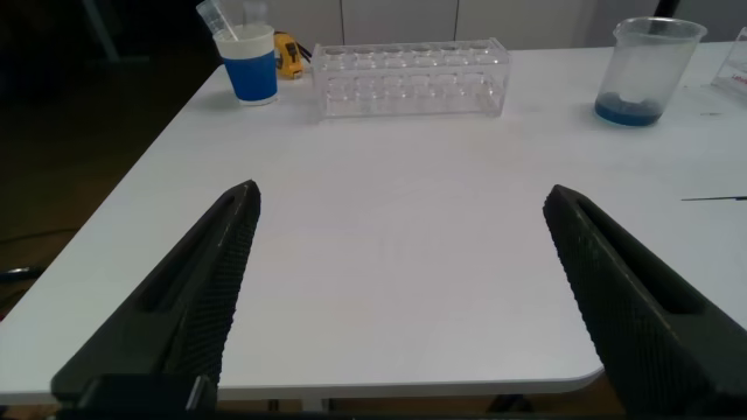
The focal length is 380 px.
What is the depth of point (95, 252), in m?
0.320
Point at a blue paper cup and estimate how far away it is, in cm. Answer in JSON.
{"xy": [248, 53], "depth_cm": 47.8}
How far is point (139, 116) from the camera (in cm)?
224.1
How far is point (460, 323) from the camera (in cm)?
25.4
